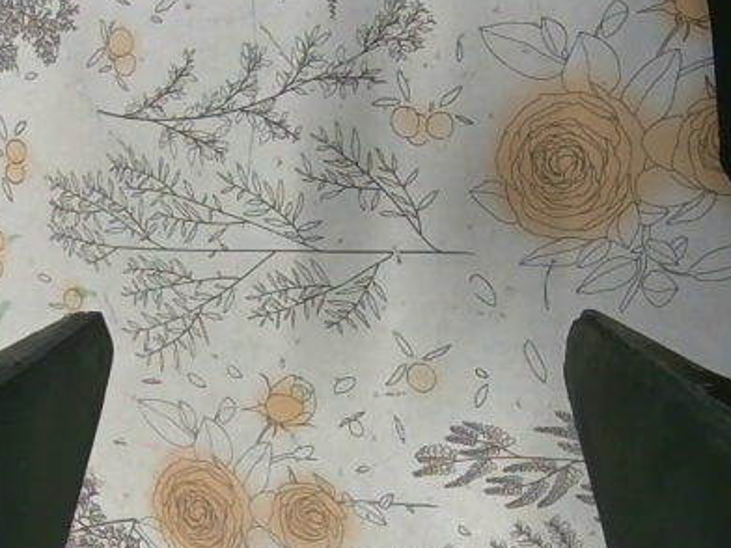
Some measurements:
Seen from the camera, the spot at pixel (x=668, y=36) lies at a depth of 20.9 cm.
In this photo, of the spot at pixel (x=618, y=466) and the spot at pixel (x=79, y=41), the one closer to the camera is the spot at pixel (x=618, y=466).
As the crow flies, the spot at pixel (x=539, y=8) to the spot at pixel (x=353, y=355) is 11.7 cm.
